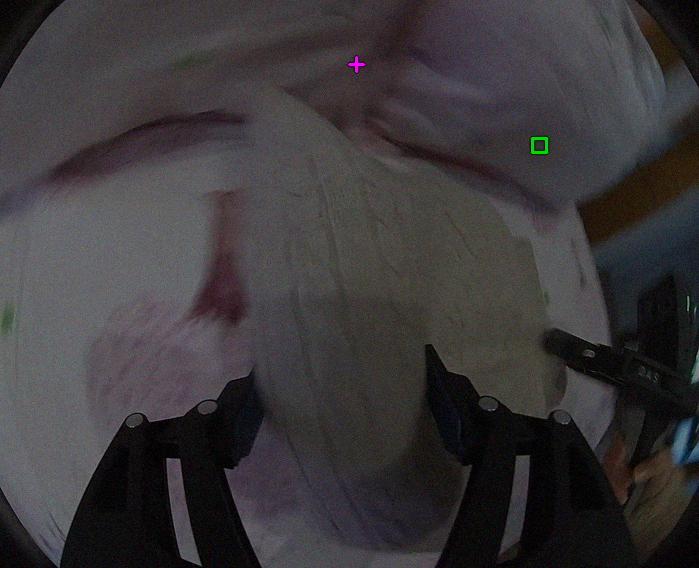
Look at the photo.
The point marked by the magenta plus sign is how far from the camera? 16.0 centimeters
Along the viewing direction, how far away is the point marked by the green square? 19.7 centimeters
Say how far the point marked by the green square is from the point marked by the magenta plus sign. 19.3 centimeters
